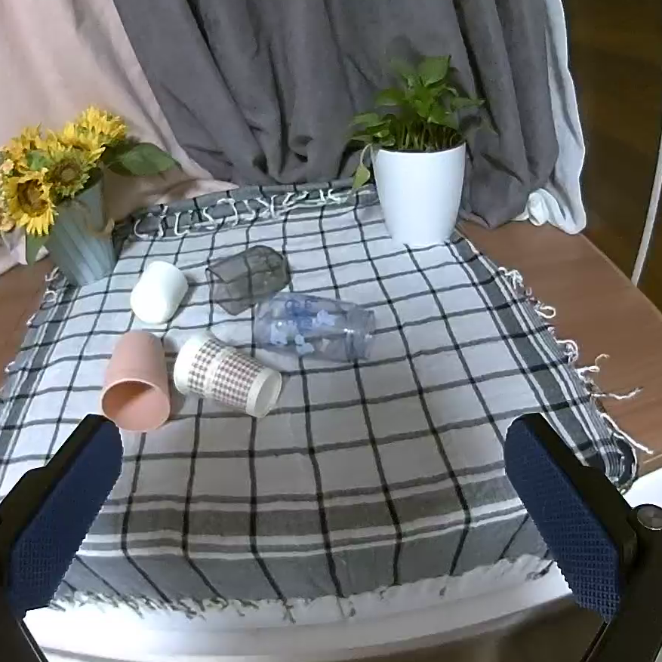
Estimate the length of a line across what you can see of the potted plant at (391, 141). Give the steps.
True span ≈ 16.3 cm
Edges: (352, 131), (464, 160)
Apparent span = √((464 − 352)² + (160 − 131)²) = 116 px
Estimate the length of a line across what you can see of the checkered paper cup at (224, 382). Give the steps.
True span ≈ 5.5 cm
Edges: (214, 400), (241, 352)
Apparent span = √((241 − 214)² + (400 − 352)²) = 55 px
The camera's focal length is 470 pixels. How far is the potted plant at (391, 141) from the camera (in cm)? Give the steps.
Depth = focal length × true span ÷ apparent span = 470 × 16.3 ÷ 116 = 66.0 cm
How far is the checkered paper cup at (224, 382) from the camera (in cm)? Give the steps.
Depth = focal length × true span ÷ apparent span = 470 × 5.5 ÷ 55 = 47.0 cm
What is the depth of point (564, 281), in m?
0.581
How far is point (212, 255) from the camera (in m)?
0.748
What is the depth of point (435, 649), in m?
0.733
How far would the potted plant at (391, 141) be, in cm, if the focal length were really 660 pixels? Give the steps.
Depth = focal length × true span ÷ apparent span = 660 × 16.3 ÷ 116 = 92.7 cm
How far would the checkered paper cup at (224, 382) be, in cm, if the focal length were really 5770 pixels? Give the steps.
Depth = focal length × true span ÷ apparent span = 5770 × 5.5 ÷ 55 = 577.0 cm
